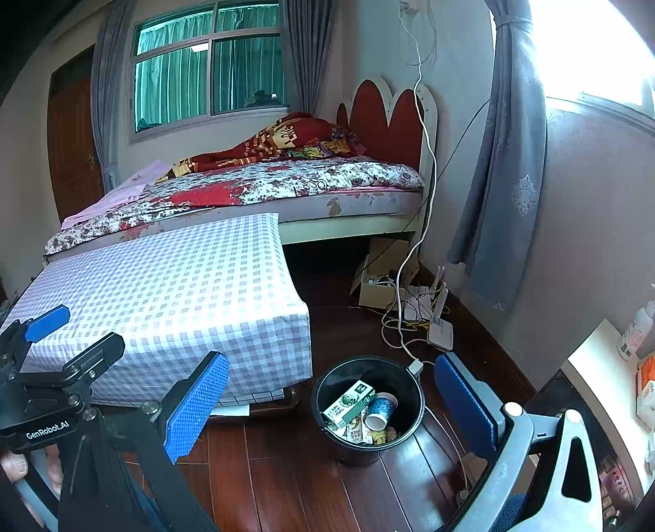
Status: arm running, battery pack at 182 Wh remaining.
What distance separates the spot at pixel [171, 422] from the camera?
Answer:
6.3 centimeters.
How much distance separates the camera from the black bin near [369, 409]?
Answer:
56.8 centimeters from the camera.
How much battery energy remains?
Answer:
The battery pack has 182 Wh remaining.
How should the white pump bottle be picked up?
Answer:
Upright, gripping its body gently
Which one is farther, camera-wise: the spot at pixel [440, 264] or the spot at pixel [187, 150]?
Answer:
Farther: the spot at pixel [187, 150]
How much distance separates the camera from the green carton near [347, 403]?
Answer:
I'd estimate 56.0 centimeters.
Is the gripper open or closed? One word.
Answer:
Open
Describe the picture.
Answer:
A bedroom with a floral-covered bed, a checked cloth over a low surface, a bin of rubbish on a dark wooden floor, and tangled white cables near the wall, with blue-padded grippers in the foreground.
